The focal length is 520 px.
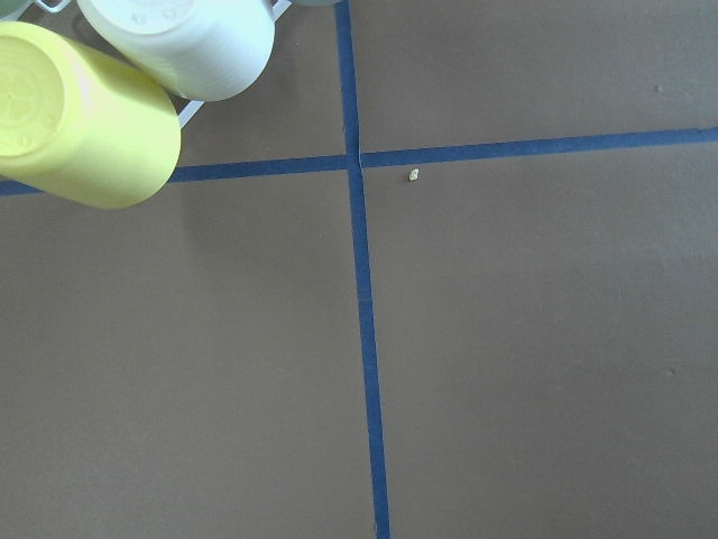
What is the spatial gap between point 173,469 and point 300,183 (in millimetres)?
215

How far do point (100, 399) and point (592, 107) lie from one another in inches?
15.20

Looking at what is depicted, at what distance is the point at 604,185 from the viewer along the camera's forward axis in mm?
350

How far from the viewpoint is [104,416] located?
35.7cm

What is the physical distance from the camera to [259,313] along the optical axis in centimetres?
35.4

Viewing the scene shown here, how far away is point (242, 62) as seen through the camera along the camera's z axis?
0.244 meters

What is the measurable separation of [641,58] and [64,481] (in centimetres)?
48.5

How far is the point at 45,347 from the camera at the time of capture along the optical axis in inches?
13.92

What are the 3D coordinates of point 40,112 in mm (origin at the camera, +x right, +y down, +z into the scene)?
(-116, -58, 190)

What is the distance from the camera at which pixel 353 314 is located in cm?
35.4

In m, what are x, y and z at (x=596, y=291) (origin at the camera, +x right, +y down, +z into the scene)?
(0.161, 0.013, 0.354)

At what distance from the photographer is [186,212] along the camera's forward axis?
34.9 cm

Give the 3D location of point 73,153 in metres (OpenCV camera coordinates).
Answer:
(-0.109, -0.045, 0.198)

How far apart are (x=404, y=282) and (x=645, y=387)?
0.596 ft

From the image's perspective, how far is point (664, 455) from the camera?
0.362 m

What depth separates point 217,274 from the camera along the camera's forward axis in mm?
352

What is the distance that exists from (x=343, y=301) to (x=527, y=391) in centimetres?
14.0

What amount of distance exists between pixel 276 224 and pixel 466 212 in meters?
0.127
